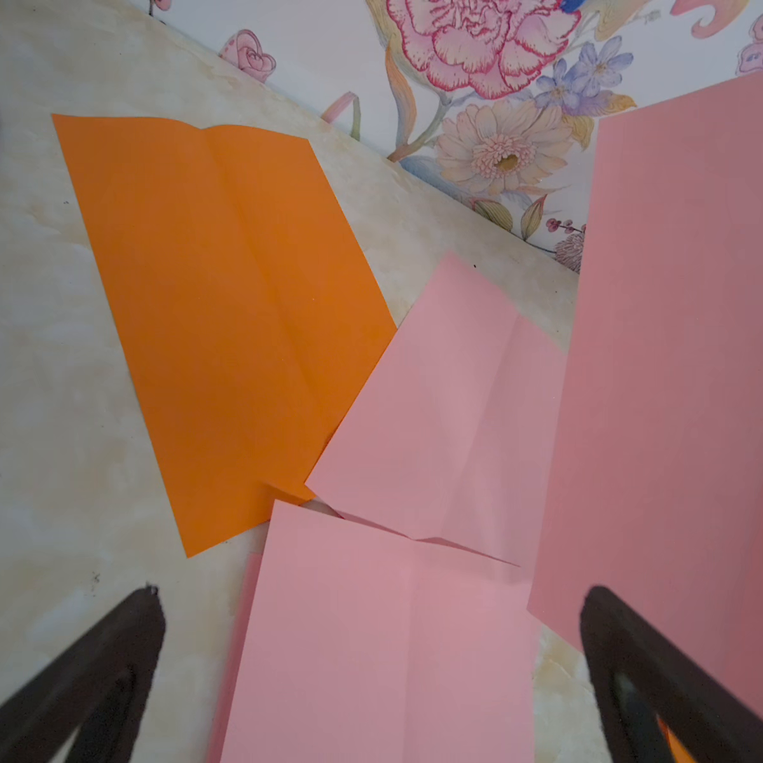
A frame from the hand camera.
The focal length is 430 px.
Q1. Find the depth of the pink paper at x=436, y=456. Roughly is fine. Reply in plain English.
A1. I'd say 34 centimeters.

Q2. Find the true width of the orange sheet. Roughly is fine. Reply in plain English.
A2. I'd say 20 centimeters.

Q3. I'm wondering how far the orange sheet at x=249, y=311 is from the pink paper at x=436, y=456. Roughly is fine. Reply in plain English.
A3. Somewhere around 17 centimeters.

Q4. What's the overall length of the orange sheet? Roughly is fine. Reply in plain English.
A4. About 29 centimeters.

